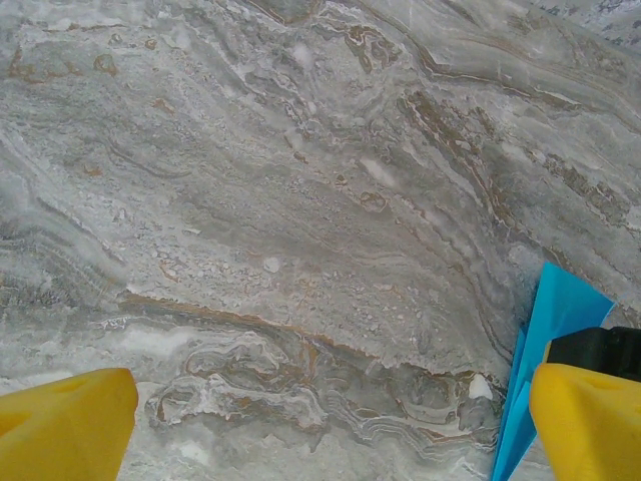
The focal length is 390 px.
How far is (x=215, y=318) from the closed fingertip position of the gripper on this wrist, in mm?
158

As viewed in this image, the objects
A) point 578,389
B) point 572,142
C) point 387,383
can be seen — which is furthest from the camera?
point 572,142

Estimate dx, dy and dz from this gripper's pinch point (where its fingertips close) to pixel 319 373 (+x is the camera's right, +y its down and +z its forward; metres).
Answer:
(-0.005, 0.049, 0.157)

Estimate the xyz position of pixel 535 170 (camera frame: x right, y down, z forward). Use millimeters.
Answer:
(202, -68, 376)

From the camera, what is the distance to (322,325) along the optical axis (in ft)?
0.849

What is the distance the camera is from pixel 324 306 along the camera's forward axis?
10.34 inches

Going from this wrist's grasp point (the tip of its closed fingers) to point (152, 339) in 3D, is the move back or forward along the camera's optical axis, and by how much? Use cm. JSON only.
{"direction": "forward", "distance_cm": 12.8}

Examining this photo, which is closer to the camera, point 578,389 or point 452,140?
point 578,389

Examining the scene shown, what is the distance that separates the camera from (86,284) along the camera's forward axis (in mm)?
216

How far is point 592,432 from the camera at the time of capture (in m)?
0.073

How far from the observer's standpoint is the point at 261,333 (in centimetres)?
24.3

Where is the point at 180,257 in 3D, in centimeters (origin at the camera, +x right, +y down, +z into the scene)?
(-8.8, 1.0, 23.8)

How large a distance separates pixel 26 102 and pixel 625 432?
30.2cm

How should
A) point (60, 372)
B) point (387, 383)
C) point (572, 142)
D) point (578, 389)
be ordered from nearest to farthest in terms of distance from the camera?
point (578, 389) → point (60, 372) → point (387, 383) → point (572, 142)

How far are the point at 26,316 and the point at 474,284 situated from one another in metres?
0.296

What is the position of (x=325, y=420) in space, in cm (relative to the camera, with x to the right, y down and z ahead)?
(0.0, 11.1, 24.3)

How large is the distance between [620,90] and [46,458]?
0.613 meters

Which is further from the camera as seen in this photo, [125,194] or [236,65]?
[236,65]

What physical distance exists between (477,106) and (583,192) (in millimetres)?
143

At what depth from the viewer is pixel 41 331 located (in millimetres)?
203

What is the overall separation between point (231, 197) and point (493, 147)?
247 mm

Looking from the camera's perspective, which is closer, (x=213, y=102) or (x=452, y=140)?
(x=213, y=102)

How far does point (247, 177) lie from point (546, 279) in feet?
0.841

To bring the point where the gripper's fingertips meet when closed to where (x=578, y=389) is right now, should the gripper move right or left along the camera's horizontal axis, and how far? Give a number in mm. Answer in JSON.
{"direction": "right", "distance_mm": 48}

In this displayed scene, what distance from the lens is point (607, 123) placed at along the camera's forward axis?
442 mm

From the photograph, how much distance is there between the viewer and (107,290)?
219 mm

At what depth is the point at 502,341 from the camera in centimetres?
30.9
